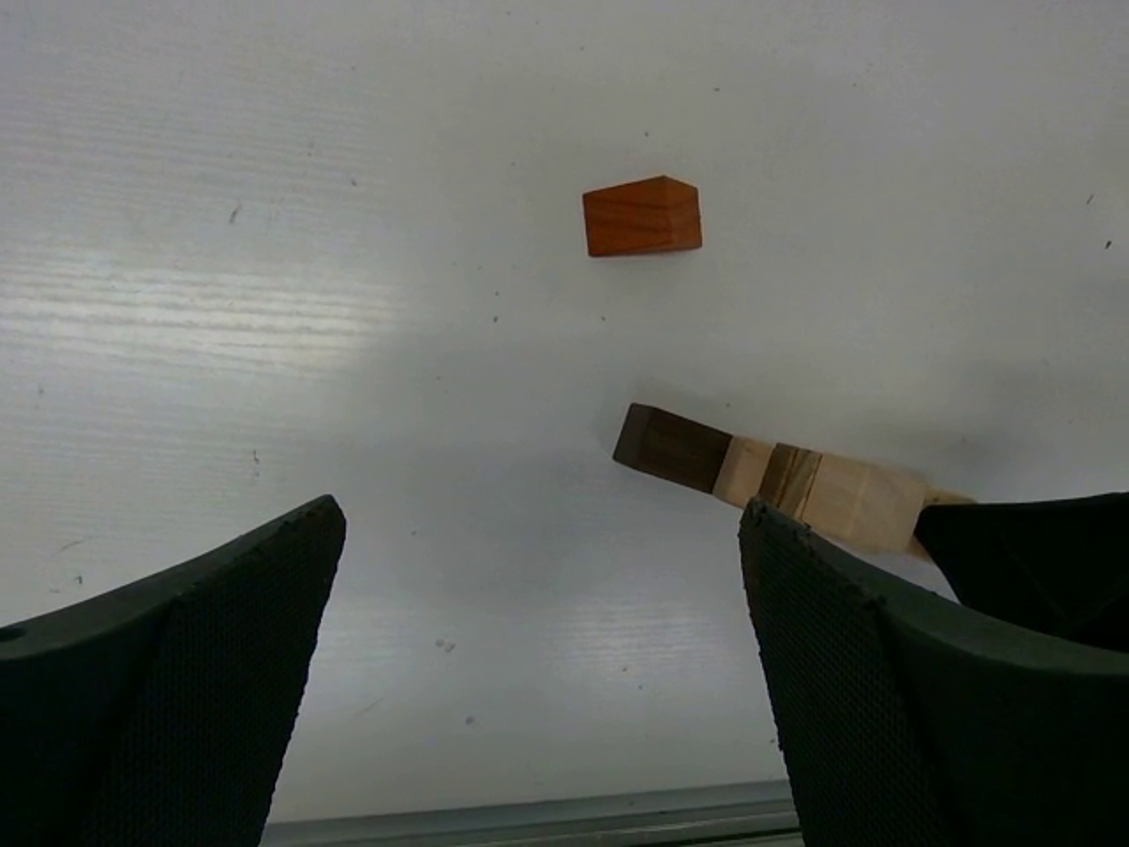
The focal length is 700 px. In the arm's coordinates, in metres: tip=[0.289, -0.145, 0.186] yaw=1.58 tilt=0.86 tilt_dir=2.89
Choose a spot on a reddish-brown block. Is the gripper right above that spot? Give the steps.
Reddish-brown block: pixel (653, 216)
Going straight down, the gripper lands at: (442, 442)
Error right in the image ≈ 0.090 m
Error up in the image ≈ 0.102 m
Image right, in the arm's axes = (cos(yaw), sin(yaw)) = (cos(1.58), sin(1.58)) = (-0.009, 1.000)
Image up, in the arm's axes = (-sin(yaw), cos(yaw)) = (-1.000, -0.009)
Move = error right · image right + error up · image up = 0.090 · (-0.009, 1.000) + 0.102 · (-1.000, -0.009) = (-0.103, 0.089) m
Target = tip + move = (0.289, -0.145) + (-0.103, 0.089) = (0.186, -0.056) m
Distance to move = √((-0.103)² + 0.089²) = 0.136 m
Lined up (within 0.02 m)? 0.136 ≥ 0.02, so no
